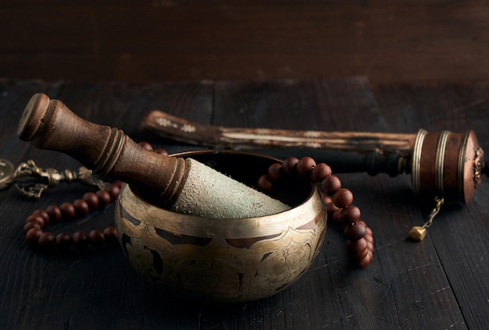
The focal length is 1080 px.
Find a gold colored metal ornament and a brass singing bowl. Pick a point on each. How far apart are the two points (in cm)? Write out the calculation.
Gold colored metal ornament: pixel (49, 179), depth ≈ 79.0 cm
Brass singing bowl: pixel (224, 239), depth ≈ 60.2 cm
Difference across the image ≈ 13.6 cm
Depth difference = 79.0 − 60.2 = 18.8 cm
Straight-line distance = √(difference across the image² + depth difference²) = √(13.6² + 18.8²) = 23.2 cm
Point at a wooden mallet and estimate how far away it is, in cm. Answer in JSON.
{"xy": [141, 164], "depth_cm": 62.6}
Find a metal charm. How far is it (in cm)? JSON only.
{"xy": [422, 229], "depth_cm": 73.4}
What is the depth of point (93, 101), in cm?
99.2
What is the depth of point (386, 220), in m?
0.765
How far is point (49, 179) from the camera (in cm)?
79.1
